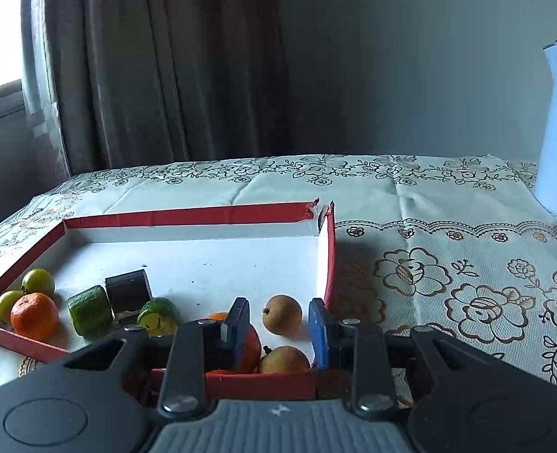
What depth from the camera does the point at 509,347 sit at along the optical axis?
173mm

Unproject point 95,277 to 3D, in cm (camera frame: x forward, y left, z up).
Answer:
(29.3, 18.2, -5.1)

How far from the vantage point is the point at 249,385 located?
0.511 ft

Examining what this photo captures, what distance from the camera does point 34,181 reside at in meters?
0.739

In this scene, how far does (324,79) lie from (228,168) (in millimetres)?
745

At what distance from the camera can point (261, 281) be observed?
27.1 cm

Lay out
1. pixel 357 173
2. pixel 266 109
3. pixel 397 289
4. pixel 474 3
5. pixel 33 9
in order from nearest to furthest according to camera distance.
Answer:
1. pixel 397 289
2. pixel 357 173
3. pixel 33 9
4. pixel 474 3
5. pixel 266 109

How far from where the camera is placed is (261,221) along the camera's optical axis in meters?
0.321

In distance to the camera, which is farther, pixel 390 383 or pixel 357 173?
pixel 357 173

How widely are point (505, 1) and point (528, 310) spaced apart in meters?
0.918

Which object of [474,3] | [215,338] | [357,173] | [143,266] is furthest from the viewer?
[474,3]

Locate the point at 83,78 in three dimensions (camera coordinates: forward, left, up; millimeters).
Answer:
(644, 471, 358)

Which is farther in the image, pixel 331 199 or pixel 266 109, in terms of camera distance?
pixel 266 109

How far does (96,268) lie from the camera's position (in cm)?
30.6

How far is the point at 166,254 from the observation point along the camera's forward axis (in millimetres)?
318

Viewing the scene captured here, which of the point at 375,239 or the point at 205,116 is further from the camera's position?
the point at 205,116

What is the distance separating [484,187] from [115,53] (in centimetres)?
83.1

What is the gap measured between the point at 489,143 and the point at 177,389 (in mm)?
1049

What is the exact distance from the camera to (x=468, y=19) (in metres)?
0.706

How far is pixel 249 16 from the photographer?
40.79 inches

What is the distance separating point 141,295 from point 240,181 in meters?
0.277

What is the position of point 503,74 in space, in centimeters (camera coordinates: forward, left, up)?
(71.2, -63.6, 42.9)

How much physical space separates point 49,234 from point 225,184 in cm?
25.4
